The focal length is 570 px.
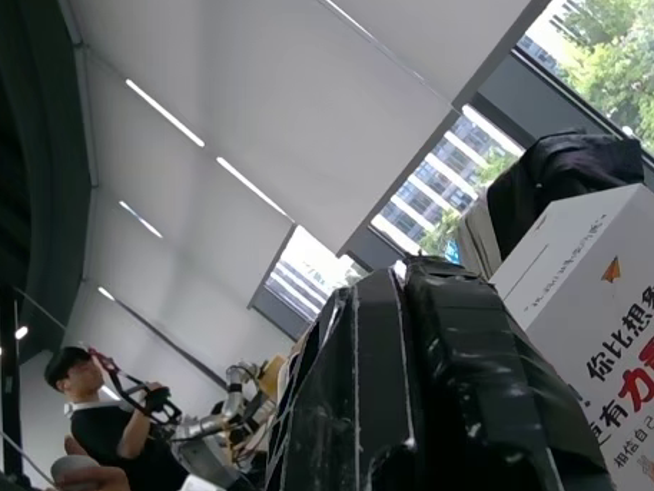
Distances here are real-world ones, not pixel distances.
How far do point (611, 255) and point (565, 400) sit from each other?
233 millimetres

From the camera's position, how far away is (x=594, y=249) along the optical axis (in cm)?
26.8

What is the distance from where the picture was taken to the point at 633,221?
26.6 cm

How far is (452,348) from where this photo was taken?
0.064 m

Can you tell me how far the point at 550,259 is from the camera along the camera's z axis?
0.305 metres

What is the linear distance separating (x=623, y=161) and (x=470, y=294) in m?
0.947

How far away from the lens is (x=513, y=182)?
3.235ft

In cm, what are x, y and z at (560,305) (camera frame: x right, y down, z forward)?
(11.2, 2.9, 26.6)

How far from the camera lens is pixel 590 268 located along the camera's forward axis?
0.267m

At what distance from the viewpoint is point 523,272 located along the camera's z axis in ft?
1.083

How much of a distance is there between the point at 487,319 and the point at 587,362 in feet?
0.742

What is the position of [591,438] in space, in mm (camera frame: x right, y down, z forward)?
(29, 21, 61)

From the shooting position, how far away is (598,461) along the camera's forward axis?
0.060 meters

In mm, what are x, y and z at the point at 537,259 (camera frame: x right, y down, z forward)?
(123, 8, 325)

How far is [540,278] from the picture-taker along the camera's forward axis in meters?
0.299
